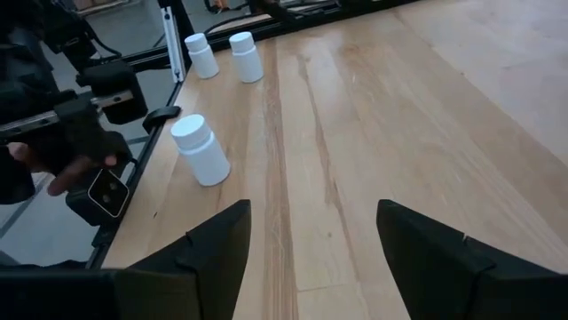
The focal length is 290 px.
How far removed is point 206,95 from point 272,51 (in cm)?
17.0

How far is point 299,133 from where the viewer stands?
351mm

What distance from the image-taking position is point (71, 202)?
27.6 cm

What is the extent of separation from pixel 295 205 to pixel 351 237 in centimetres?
6.1

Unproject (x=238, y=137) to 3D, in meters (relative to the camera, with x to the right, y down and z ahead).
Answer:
(-0.060, -0.032, 0.373)

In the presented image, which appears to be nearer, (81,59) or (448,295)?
(448,295)

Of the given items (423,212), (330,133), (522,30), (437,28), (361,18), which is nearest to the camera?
(423,212)

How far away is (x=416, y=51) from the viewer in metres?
0.432

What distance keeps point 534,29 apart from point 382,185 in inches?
14.25

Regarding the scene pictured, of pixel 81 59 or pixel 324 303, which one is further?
pixel 81 59

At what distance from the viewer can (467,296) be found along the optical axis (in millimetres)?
60

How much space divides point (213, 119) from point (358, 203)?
10.09 inches

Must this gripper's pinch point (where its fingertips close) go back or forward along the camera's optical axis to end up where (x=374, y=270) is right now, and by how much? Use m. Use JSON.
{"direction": "forward", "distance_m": 0.102}

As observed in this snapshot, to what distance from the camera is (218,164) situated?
30.9 centimetres

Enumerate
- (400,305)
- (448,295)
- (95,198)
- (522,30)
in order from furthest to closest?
1. (522,30)
2. (95,198)
3. (400,305)
4. (448,295)

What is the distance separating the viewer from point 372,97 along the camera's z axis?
0.372 metres

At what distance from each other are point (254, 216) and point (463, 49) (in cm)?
38.1

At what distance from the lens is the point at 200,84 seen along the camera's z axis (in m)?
0.526

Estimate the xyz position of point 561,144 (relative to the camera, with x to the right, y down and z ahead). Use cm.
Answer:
(24.8, -1.5, 25.4)

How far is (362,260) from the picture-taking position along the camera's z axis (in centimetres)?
21.9

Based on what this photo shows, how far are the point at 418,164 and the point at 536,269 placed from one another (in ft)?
0.751

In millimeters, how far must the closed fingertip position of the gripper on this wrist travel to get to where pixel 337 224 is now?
146

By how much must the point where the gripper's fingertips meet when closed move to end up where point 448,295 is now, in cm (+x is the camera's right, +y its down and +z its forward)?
(2.8, 1.3, -4.3)

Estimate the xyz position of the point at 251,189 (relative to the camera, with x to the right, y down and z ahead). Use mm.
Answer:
(-35, 29, 300)

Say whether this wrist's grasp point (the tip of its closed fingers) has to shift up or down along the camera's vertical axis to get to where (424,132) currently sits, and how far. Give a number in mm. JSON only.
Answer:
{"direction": "up", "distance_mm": 49}

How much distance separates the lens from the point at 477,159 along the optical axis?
263mm

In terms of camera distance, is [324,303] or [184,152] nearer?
[324,303]
